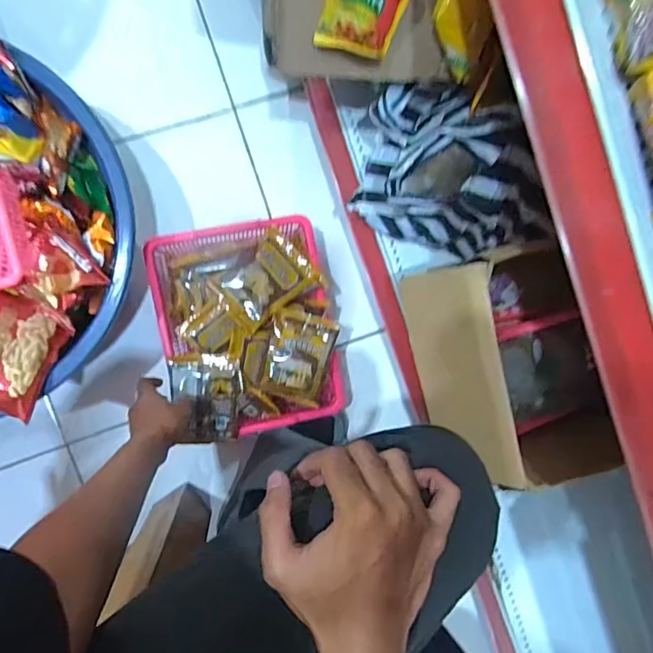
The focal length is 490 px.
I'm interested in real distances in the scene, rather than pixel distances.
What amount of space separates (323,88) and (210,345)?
0.38 m

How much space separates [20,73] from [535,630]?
101.4 centimetres

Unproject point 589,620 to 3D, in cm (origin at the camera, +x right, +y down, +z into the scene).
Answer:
(40.3, 45.1, 75.4)

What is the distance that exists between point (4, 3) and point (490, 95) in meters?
0.70

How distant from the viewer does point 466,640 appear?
0.85 meters

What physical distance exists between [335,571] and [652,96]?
0.33 meters

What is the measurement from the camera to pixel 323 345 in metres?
0.69

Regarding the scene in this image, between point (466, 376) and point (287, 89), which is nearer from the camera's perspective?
point (466, 376)

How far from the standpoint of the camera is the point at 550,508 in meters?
0.75

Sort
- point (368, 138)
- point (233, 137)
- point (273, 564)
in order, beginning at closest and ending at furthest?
point (273, 564) < point (368, 138) < point (233, 137)

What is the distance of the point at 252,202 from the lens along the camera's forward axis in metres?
0.77

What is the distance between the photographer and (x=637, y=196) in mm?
320

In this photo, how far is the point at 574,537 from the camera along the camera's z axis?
739 mm

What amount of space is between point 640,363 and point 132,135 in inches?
28.06

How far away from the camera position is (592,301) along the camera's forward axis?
35.4cm

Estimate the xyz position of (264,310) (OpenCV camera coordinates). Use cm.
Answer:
(-8.5, -2.1, 67.1)

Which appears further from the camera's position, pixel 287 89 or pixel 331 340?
pixel 287 89

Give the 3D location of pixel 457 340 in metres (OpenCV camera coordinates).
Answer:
(0.150, 0.016, 0.559)

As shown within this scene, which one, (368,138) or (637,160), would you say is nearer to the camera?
(637,160)

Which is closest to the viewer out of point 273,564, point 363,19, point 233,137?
point 273,564

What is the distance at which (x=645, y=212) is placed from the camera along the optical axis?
321 millimetres

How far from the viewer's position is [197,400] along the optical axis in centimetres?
66.9

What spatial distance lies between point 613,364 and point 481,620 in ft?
2.25
